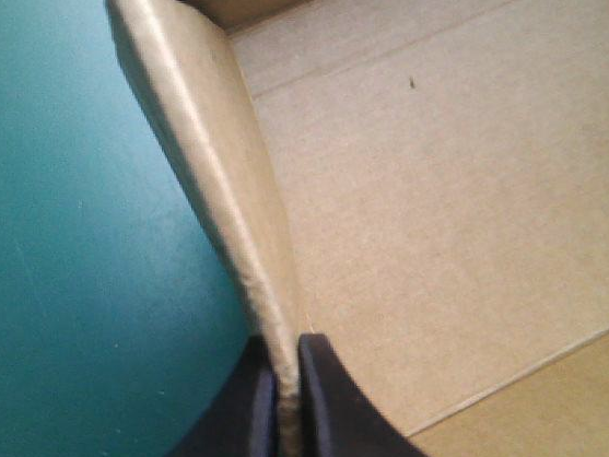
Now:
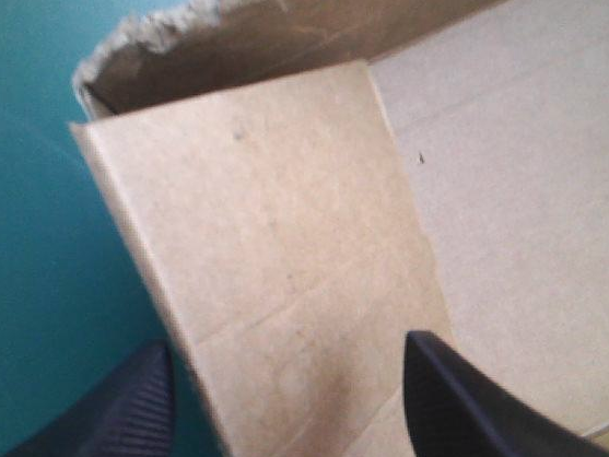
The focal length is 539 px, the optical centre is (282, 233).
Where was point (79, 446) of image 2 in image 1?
on the gripper
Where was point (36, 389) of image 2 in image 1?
[57, 280]
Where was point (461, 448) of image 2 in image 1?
on the gripper
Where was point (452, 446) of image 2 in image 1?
on the gripper
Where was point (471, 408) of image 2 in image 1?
on the gripper
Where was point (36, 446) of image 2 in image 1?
on the gripper
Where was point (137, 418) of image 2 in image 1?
on the gripper
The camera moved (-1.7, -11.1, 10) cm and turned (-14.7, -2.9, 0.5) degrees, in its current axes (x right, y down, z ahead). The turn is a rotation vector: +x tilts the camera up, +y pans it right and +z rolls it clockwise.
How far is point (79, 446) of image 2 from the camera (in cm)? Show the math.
Match in image 1: it moves with the camera, so can't triangulate
Depth ≈ 7.7 cm
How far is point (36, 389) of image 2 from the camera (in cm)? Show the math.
Match in image 1: (57, 280)
Lens distortion: small
With the camera's turn undone = (57, 280) rotated by (14.7, 2.9, -0.5) degrees = (86, 143)
Disparity in y = 143 - 389 = -246 px
Pixels from centre = 143 - 233 = -90 px
Depth = (focal length · move down - pixels from centre · move ahead) / disparity = (539 · (-11.1) - (-90) · 10) / (-246) = (-5982.9 - (-900)) / (-246) = -5082.9 / (-246) = 20.7 cm
